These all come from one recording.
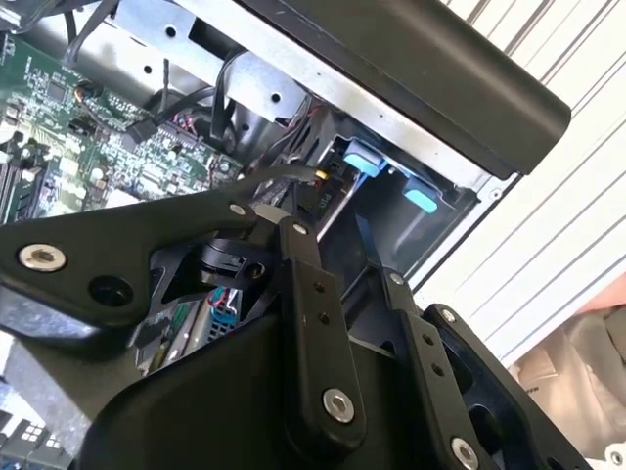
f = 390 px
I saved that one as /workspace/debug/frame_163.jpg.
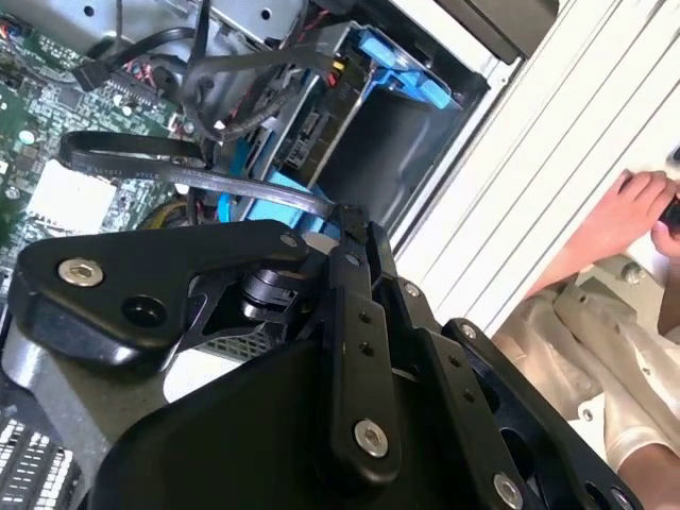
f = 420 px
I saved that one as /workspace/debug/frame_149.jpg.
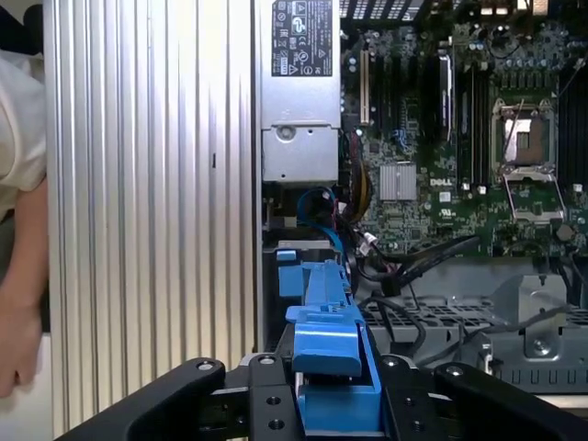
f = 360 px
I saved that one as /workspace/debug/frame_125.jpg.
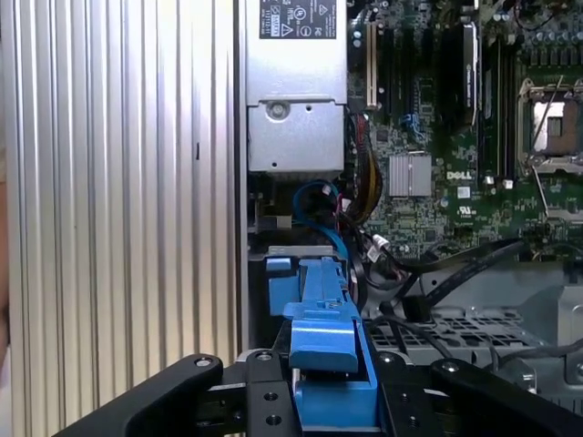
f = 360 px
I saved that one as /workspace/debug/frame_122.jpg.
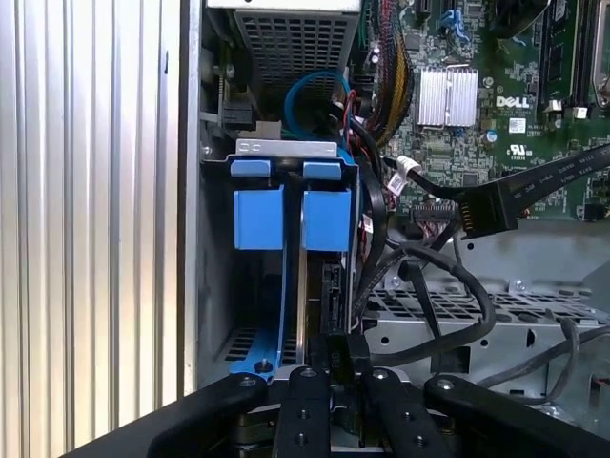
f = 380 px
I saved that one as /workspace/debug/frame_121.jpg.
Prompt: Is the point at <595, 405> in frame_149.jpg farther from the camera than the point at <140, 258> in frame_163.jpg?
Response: yes

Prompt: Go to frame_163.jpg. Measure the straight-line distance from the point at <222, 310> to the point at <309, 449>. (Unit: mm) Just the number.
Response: 227

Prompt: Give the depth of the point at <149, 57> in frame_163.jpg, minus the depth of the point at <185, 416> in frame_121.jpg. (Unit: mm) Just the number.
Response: 192

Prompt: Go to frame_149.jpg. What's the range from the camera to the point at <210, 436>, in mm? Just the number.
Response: 60

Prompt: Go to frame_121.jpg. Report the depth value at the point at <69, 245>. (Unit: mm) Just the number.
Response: 318

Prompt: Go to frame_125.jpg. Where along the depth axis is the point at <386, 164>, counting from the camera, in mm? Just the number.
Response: 437

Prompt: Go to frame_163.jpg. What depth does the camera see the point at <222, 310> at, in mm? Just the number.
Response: 276

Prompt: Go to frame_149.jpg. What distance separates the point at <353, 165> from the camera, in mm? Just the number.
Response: 288

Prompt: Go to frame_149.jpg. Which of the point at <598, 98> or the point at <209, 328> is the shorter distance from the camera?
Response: point at <209, 328>

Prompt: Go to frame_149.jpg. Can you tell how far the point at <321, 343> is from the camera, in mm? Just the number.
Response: 90

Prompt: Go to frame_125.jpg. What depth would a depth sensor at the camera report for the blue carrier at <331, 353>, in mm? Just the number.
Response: 104

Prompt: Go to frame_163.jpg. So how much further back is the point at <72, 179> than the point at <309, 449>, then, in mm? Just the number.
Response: 255

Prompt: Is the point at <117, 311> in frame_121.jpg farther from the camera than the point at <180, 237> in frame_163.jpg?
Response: yes

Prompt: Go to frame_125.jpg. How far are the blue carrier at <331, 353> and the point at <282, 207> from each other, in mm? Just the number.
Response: 269

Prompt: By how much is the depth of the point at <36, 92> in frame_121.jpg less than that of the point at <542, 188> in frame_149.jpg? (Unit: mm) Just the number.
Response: 113

